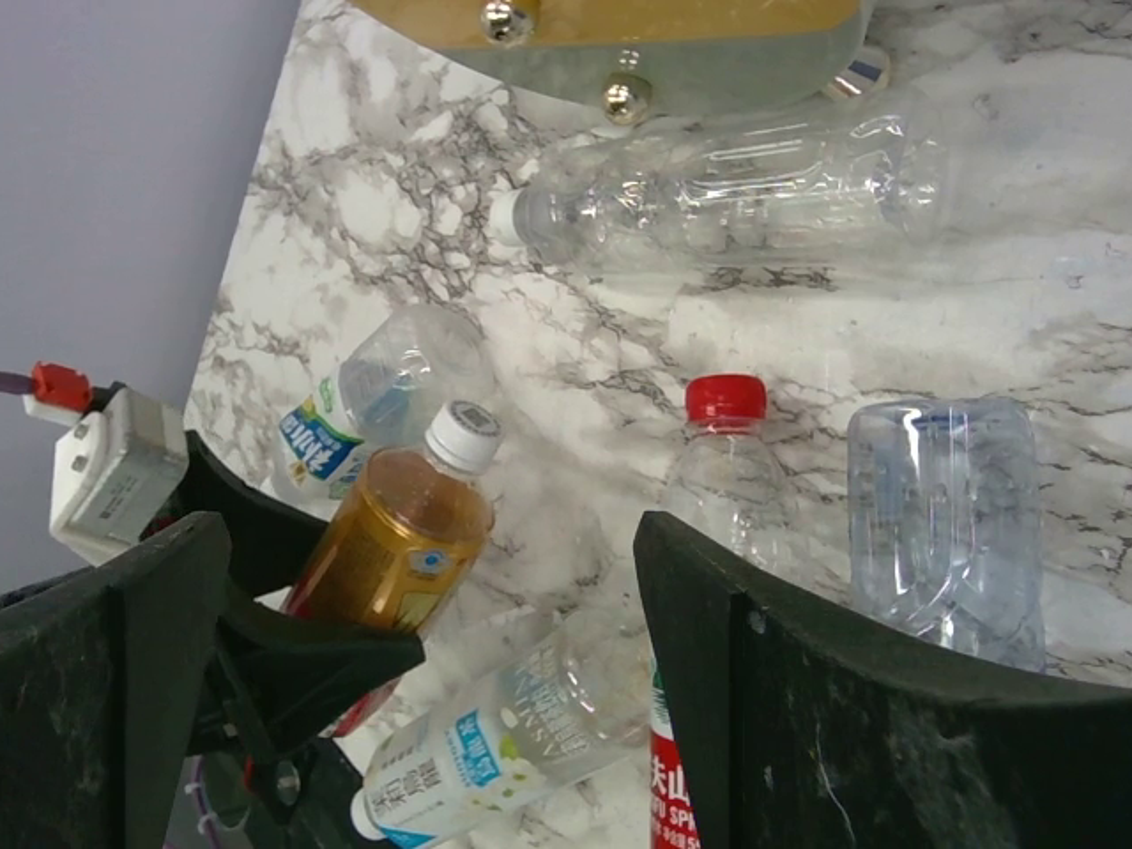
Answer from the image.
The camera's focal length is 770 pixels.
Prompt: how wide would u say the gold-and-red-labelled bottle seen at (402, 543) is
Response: approximately 6.2 cm

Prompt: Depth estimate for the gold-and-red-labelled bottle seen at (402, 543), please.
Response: approximately 32.1 cm

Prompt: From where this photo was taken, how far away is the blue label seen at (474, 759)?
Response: approximately 35.6 cm

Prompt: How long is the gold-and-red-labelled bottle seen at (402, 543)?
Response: approximately 11.0 cm

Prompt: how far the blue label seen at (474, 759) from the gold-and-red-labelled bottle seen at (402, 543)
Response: approximately 11.6 cm

